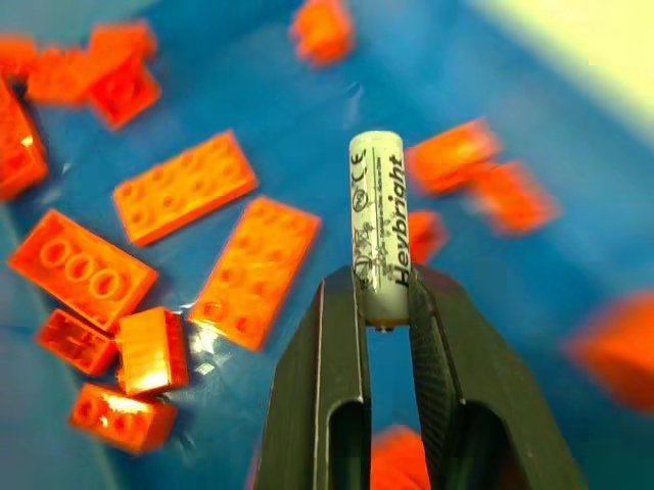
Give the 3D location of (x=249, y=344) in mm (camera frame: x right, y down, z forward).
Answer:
(-27, 38, 153)

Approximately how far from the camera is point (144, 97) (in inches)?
8.42

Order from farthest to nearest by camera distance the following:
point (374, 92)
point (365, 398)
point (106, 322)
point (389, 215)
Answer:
point (374, 92)
point (106, 322)
point (389, 215)
point (365, 398)

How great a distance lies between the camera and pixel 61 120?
21.3cm

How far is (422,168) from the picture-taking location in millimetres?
172

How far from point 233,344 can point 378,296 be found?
3.42 inches

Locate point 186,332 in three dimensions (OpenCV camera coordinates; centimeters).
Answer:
(-5.5, 3.6, 16.3)

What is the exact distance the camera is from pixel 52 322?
0.16 metres

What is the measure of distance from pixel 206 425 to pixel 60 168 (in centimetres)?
14.7

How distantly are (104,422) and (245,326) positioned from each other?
0.06 metres

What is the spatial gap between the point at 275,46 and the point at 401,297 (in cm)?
18.5

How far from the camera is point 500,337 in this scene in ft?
0.23

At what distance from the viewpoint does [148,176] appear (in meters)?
0.19

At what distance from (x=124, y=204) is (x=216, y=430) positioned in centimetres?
10.7

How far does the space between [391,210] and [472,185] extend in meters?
0.09

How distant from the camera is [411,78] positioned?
20.4cm

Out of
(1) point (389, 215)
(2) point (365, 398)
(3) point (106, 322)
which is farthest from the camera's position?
(3) point (106, 322)

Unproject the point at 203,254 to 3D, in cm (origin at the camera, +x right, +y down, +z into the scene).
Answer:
(-5.2, 0.4, 17.7)

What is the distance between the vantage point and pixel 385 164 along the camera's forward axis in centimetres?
10.6

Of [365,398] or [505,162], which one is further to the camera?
[505,162]

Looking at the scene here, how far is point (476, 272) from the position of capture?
0.16m

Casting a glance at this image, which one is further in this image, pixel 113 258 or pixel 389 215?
pixel 113 258
